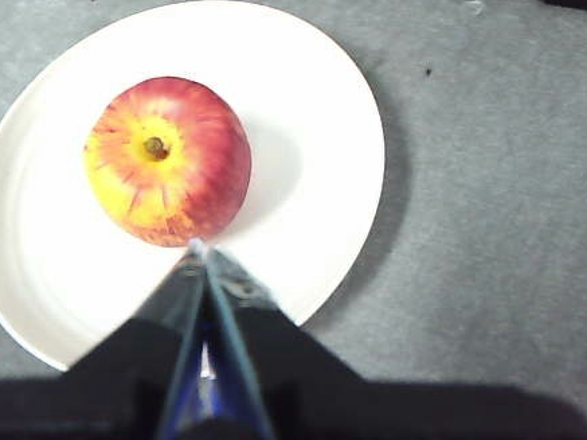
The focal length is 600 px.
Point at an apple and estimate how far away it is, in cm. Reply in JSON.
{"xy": [167, 160], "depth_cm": 24.1}
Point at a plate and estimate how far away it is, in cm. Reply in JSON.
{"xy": [63, 275], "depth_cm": 28.8}
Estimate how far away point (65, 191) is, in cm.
31.5
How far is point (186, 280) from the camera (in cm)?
11.1
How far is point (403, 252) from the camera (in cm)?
26.0
